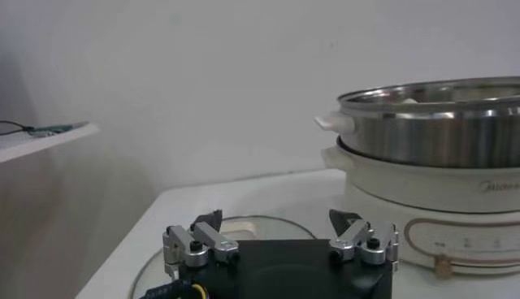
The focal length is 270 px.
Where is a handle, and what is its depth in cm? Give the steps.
Position in the image: (338, 123)
Opposite edges: (316, 123), (354, 123)
Apparent span = 354 - 316 = 38 px
Actual span ≈ 5.4 cm
Depth = focal length · actual span / apparent span = 270 · 5.4 / 38 = 38.4 cm
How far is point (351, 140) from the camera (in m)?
0.39
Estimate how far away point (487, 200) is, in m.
0.29
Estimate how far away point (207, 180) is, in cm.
75.0
